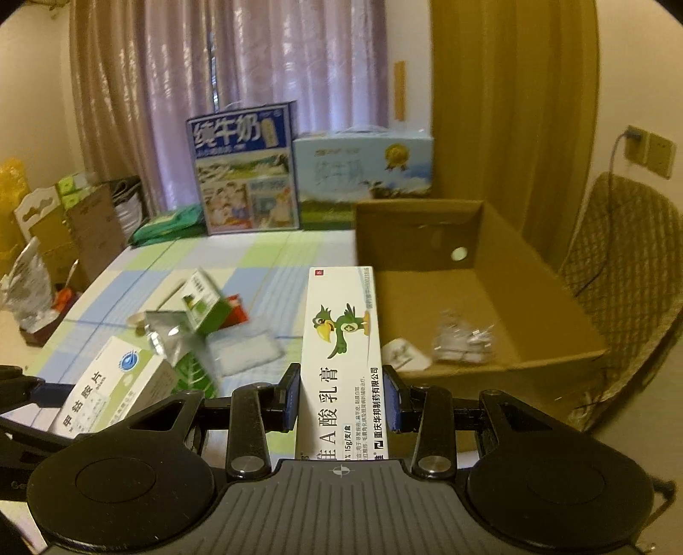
Query: Which is nearer to us in this shot, pixel 229,392 or pixel 380,99? Tell me briefly.
Result: Checking pixel 229,392 against pixel 380,99, the one with less depth is pixel 229,392.
Query: What's the z-distance of pixel 214,305 from the camera (cm)? Tell me briefly.
Result: Looking through the camera, pixel 214,305 is about 41.2 cm away.
Query: Tell me: pixel 172,331 or pixel 453,522, which is nearer the camera? Tell me briefly.
Result: Between pixel 172,331 and pixel 453,522, the one closer to the camera is pixel 453,522.
